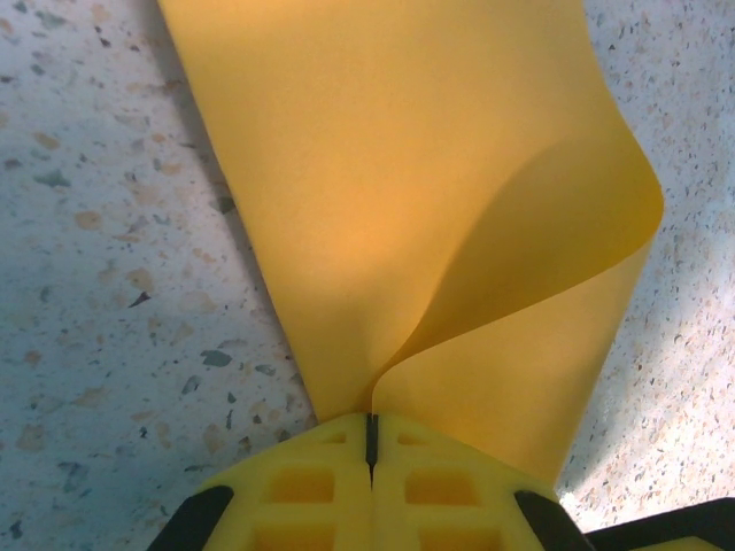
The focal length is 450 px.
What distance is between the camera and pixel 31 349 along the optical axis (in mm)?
64

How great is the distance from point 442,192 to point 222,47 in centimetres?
4.9

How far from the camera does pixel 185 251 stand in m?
0.072

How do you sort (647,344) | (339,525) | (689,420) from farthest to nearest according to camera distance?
1. (689,420)
2. (647,344)
3. (339,525)

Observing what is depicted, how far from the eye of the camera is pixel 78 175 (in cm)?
6.4

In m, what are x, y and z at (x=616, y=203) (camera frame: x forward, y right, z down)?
(0.124, 0.069, -0.020)

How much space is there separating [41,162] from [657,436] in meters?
0.198

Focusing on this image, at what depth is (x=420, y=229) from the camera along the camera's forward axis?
3.61 inches

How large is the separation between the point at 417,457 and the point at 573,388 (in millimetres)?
69

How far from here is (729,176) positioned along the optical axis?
160mm

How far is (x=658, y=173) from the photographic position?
0.448ft

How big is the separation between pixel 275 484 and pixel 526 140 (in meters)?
0.088

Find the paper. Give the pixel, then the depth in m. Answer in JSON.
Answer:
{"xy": [378, 172], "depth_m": 0.084}

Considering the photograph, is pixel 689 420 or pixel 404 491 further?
pixel 689 420

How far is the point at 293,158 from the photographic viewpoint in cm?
7.6

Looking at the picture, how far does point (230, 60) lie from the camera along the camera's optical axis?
2.67 inches

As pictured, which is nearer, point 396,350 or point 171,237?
point 171,237

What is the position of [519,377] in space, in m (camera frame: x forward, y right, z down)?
(0.111, 0.038, 0.025)
